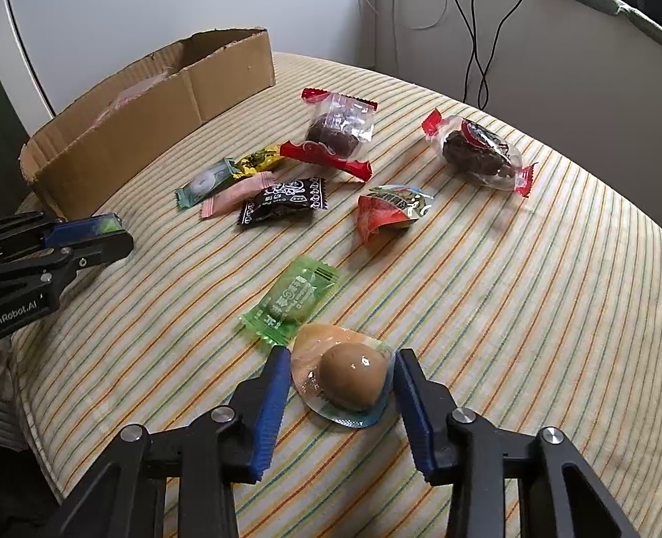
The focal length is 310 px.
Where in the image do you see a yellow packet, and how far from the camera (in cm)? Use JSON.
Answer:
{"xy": [259, 161], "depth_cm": 19.1}

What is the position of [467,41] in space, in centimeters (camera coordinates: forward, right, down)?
(41.3, 24.4, -41.8)

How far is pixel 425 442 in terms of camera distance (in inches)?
2.68

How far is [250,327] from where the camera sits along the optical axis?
0.439ft

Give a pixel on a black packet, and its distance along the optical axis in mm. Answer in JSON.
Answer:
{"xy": [284, 201], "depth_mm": 164}

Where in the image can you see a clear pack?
(350, 370)

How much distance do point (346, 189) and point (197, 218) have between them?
0.093m

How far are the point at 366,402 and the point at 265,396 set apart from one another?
0.133 ft

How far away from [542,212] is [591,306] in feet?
0.223

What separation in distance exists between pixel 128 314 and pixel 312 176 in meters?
0.136

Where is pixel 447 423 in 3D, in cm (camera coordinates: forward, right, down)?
(7.1, 3.1, 4.1)

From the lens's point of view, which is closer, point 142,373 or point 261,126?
point 142,373

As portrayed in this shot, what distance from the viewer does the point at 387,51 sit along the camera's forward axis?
21.68 inches

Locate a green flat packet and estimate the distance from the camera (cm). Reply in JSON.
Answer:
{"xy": [292, 302], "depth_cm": 13.9}

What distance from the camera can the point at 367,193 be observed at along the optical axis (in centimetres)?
16.6

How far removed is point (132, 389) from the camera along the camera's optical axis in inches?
4.65

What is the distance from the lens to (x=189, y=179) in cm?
20.1

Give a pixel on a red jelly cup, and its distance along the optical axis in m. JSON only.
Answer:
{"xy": [388, 211], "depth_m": 0.145}

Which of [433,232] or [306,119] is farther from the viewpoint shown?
[306,119]

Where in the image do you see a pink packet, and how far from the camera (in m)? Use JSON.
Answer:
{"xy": [236, 196], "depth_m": 0.177}

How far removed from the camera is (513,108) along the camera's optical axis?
0.439m

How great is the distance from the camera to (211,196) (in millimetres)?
187

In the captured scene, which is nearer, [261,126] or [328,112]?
[328,112]
